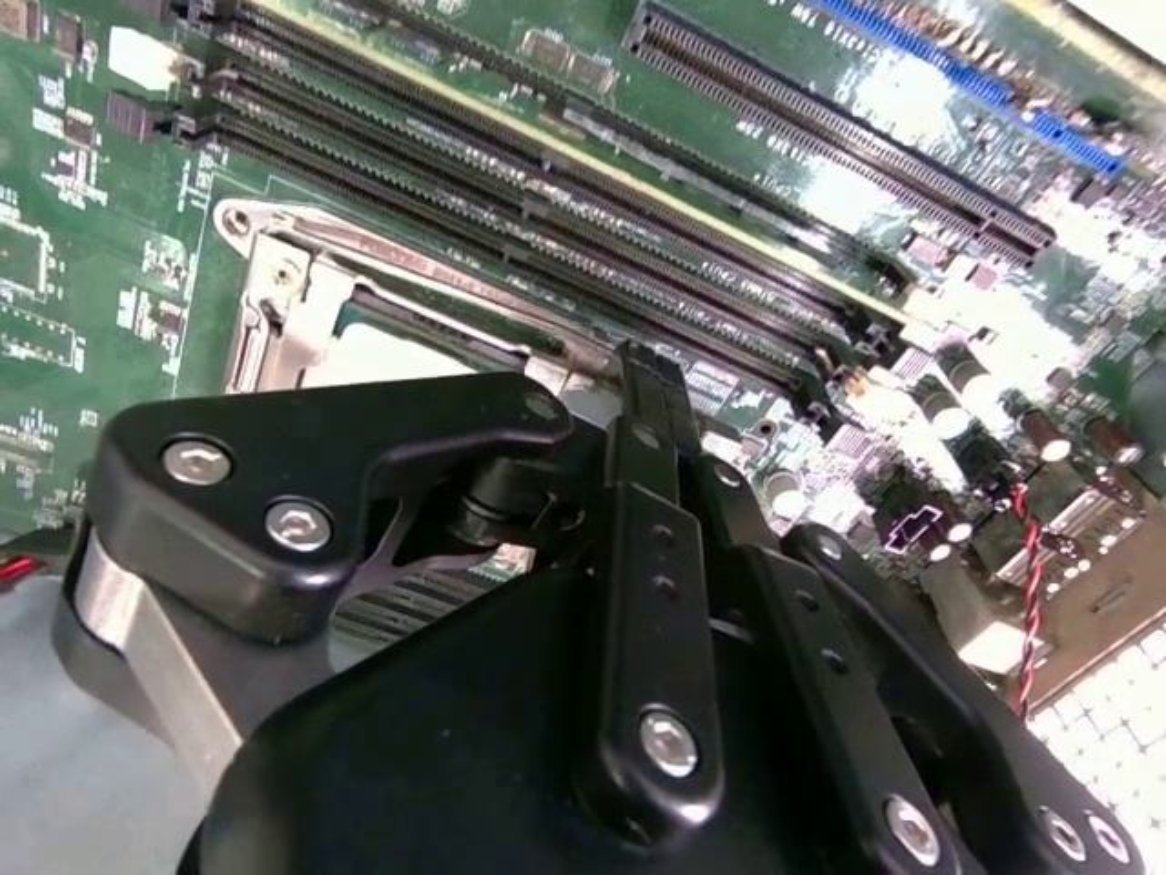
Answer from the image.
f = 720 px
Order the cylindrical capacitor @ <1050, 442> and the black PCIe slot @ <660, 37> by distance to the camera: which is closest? The black PCIe slot
